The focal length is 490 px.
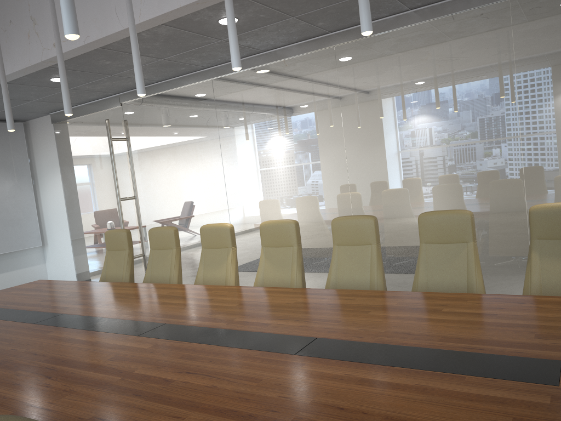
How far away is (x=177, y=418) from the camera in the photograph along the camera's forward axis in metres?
2.02

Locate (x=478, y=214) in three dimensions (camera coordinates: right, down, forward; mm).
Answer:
(2199, 46, 5410)

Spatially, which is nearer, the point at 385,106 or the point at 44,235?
the point at 385,106

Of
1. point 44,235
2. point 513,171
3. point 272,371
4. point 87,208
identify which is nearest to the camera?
point 272,371

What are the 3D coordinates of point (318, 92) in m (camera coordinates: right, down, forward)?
(0.49, -1.52, 6.25)

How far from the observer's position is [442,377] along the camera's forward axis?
6.89ft

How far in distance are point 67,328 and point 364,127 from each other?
4005 mm

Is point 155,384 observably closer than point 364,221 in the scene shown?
Yes

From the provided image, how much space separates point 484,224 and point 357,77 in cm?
229

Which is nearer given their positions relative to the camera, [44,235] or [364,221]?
[364,221]

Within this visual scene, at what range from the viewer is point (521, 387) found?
76.1 inches

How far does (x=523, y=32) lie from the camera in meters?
4.95

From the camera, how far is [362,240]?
168 inches

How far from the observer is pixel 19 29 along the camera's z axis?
587 cm

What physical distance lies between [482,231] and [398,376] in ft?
12.2

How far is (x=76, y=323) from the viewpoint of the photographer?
12.3ft

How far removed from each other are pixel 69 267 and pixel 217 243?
577 cm

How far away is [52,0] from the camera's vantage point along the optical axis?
14.7 ft

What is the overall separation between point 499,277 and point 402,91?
7.78 ft

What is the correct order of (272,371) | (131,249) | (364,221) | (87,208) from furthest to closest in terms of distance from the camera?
(87,208) → (131,249) → (364,221) → (272,371)

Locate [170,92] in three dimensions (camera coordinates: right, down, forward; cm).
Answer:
(-173, -185, 761)

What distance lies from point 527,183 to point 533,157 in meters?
0.27

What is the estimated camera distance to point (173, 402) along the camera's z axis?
2170 millimetres
